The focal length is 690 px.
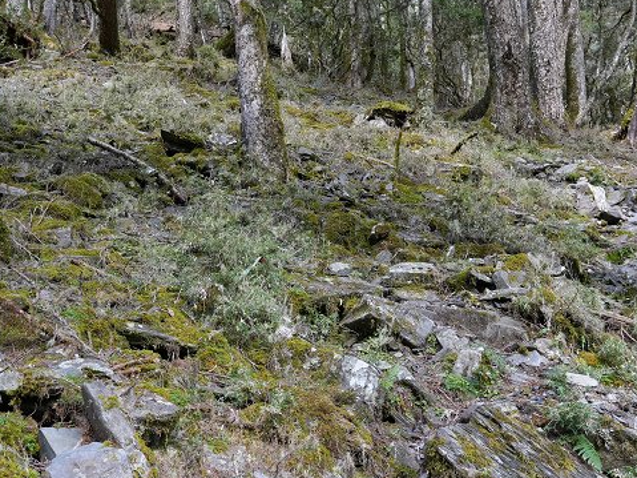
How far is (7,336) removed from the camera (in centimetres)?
365

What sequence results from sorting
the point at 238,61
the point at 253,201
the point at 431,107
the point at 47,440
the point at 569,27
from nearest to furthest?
the point at 47,440 < the point at 253,201 < the point at 238,61 < the point at 431,107 < the point at 569,27

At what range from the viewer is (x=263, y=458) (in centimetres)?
318

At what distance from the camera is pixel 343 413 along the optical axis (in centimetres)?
365

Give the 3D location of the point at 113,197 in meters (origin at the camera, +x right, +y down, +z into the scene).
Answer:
(-2.08, -0.42, 6.80)

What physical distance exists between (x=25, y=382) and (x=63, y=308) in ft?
3.48

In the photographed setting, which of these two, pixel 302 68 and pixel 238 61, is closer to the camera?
pixel 238 61

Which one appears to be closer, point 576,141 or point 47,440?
point 47,440

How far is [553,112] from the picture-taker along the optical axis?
14.4 meters

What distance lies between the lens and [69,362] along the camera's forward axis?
3.42 m

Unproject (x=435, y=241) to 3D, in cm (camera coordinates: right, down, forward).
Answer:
(117, 3, 706)

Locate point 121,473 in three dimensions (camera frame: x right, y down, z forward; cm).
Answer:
(-75, 89, 255)

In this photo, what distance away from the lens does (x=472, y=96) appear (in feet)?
92.6

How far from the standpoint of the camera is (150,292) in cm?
465

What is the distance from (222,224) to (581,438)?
128 inches

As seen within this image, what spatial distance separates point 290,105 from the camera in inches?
538

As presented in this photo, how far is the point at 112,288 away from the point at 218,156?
14.2 ft

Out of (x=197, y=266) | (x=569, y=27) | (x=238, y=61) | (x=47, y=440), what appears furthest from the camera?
(x=569, y=27)

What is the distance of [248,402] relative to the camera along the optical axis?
3.61 m

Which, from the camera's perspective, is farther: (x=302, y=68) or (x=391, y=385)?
(x=302, y=68)

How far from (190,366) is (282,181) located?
14.8 feet

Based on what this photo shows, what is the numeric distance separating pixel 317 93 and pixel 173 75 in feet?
11.5

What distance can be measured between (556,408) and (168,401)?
2.25 meters
